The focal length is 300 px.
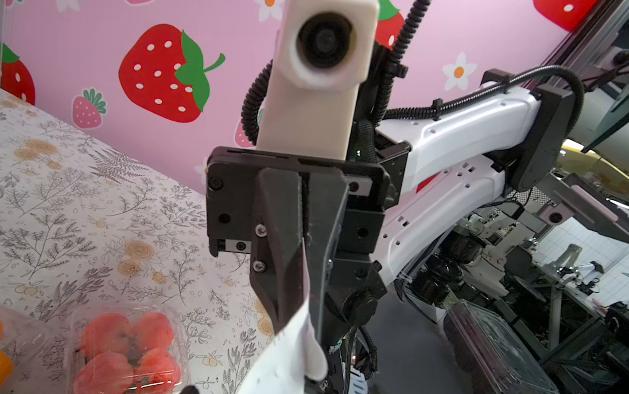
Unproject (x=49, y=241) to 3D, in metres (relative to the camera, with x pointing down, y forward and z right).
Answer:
(0.050, 0.331, -0.324)

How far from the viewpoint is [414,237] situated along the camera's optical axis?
0.361 m

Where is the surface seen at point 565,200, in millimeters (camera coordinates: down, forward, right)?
(12, 622, 479)

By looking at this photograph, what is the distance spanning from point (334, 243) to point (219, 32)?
22.62 inches

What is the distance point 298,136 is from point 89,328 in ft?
0.835

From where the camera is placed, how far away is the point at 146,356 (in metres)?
0.244

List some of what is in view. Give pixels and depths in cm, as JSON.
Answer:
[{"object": "small peach-pink punnet", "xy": [127, 360], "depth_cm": 23.5}]

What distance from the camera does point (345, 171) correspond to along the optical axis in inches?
6.69

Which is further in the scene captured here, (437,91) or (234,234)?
(437,91)

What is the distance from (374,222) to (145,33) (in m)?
0.622

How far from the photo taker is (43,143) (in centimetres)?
48.0

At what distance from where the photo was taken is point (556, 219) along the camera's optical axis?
686 mm

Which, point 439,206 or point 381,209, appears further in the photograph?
point 439,206

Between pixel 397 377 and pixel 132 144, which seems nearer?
pixel 397 377

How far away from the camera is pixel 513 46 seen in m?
0.585

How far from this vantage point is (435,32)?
0.575 meters

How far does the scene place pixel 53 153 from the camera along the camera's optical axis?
0.469m

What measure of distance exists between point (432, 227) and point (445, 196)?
1.55 inches
